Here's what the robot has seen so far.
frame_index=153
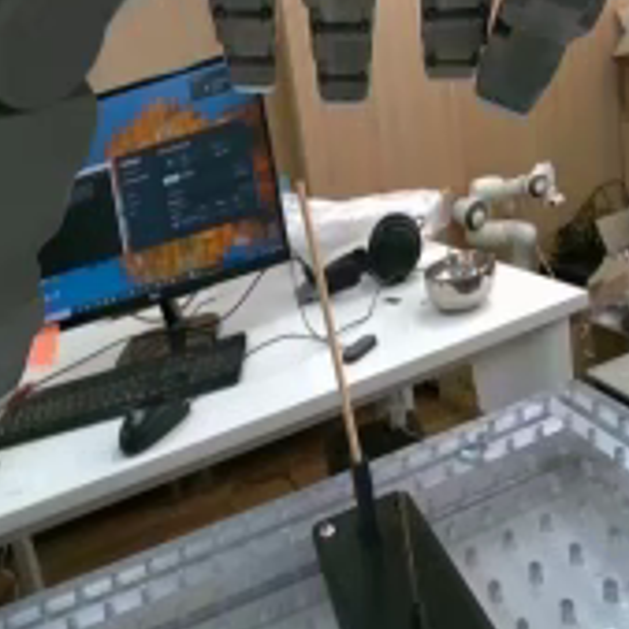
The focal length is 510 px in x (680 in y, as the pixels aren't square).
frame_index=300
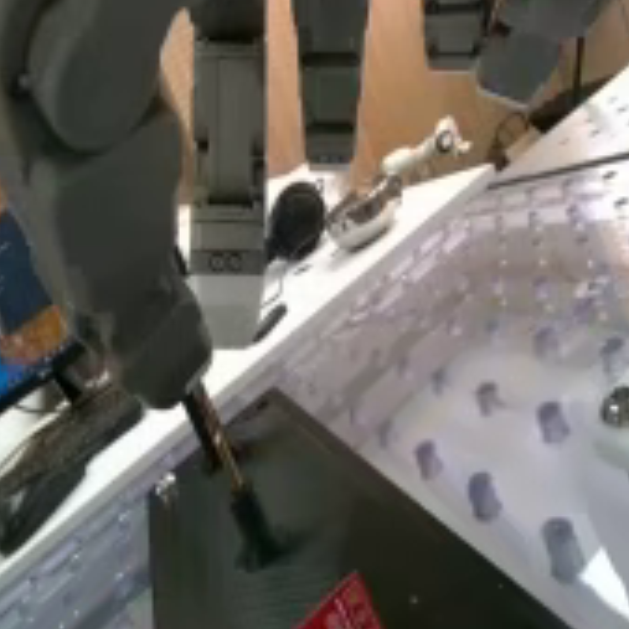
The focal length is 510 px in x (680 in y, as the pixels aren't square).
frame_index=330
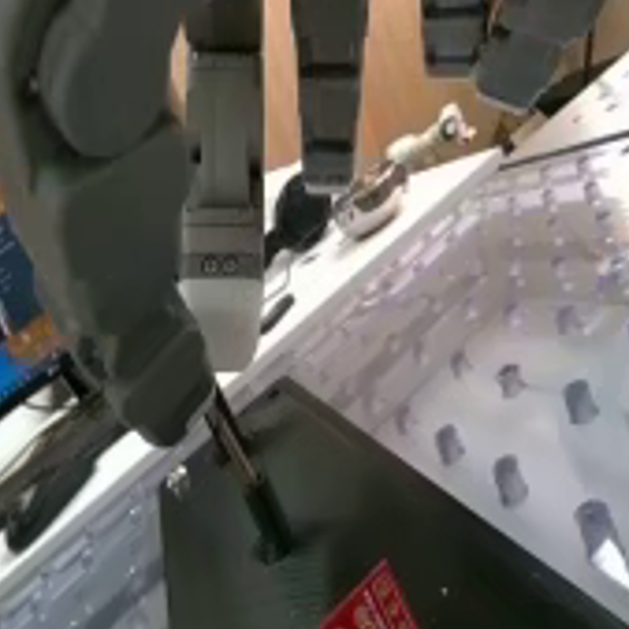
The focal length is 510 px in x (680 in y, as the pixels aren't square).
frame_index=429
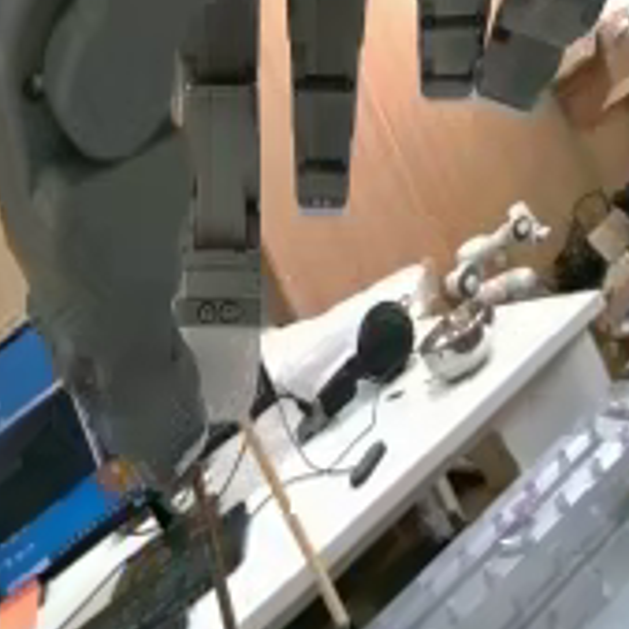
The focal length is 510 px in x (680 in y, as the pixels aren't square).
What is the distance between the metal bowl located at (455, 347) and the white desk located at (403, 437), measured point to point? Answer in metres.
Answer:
0.12m
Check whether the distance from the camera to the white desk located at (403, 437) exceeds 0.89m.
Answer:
no
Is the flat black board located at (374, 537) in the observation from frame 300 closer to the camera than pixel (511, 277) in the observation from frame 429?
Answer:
yes
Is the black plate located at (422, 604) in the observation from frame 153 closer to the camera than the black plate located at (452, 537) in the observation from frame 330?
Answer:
no
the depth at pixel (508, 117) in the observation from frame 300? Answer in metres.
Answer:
3.06m
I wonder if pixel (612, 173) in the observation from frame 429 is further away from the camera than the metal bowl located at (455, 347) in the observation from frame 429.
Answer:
yes
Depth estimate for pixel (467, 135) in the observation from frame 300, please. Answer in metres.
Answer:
2.99m
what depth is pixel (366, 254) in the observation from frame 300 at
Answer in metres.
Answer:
0.69m
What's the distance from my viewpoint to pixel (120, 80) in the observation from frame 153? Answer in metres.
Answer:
2.45m
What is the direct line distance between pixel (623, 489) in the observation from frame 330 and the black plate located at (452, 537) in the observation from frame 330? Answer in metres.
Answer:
0.03m
